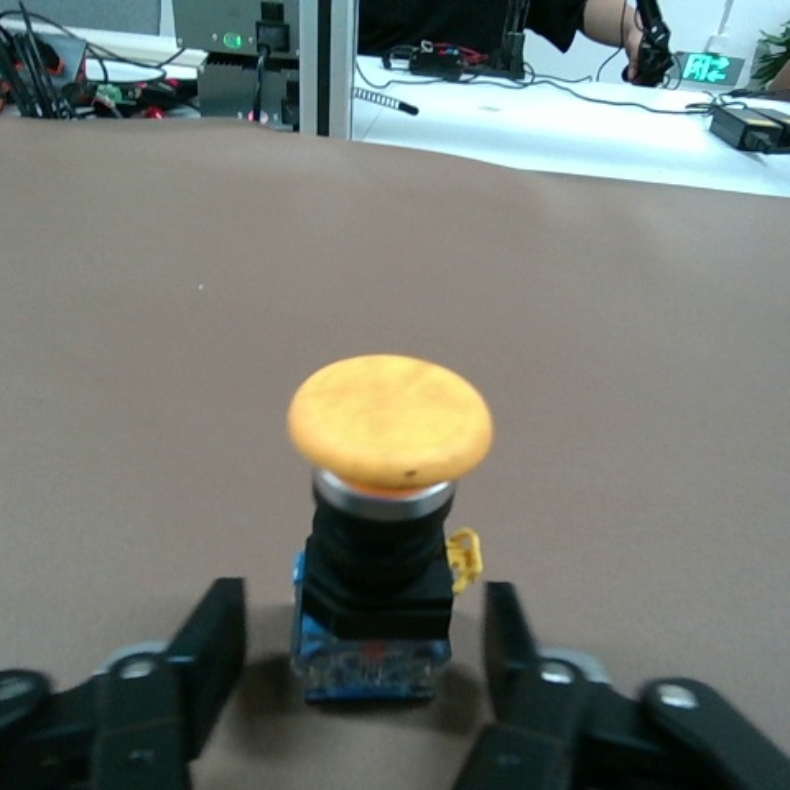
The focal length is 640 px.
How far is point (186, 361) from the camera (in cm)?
26.3
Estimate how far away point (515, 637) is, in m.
0.132
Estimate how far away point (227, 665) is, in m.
0.142
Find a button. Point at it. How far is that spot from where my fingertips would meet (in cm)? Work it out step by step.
Where the fingertips would meet: at (363, 643), depth ≈ 16.4 cm
Button: at (390, 432), depth ≈ 11.2 cm
Forward = object depth - fingertip depth = 11.2 - 16.4 = -5.2 cm
Right of the fingertips ≈ 0.8 cm
Down from the fingertips ≈ -5.7 cm
Total distance = √(forward² + right² + down²) = √((-5.2)² + 0.8² + (-5.7)²) = 7.8 cm
